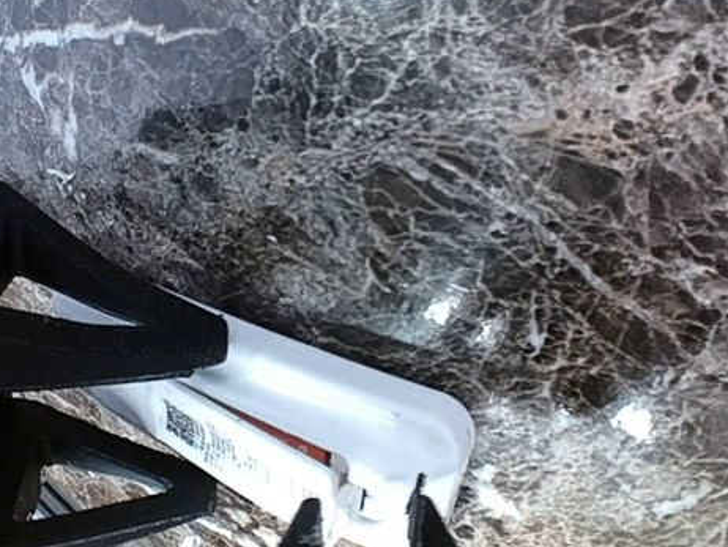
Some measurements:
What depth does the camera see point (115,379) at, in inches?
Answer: 4.1
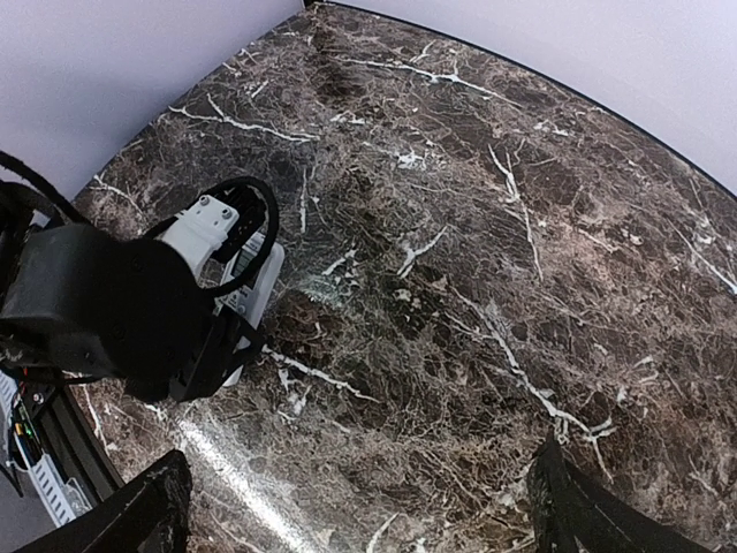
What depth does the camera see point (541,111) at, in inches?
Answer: 16.9
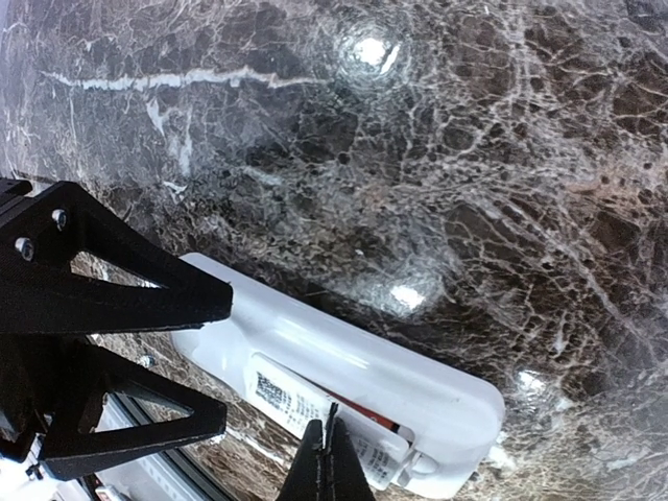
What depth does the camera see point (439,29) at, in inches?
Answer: 3.0
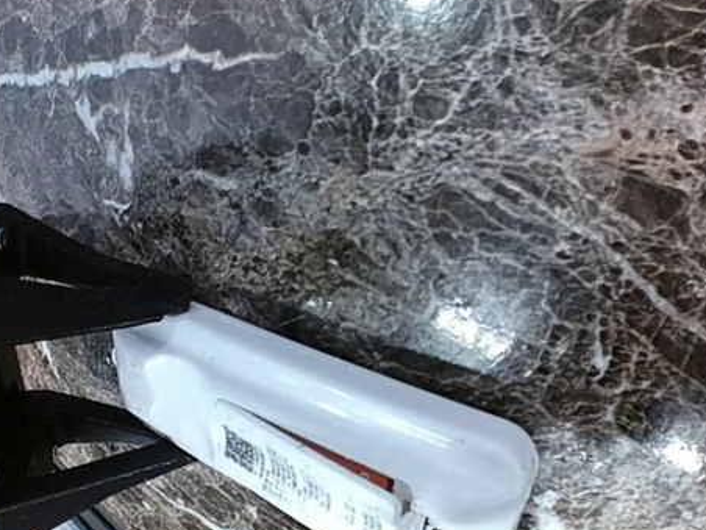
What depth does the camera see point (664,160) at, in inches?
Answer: 3.3
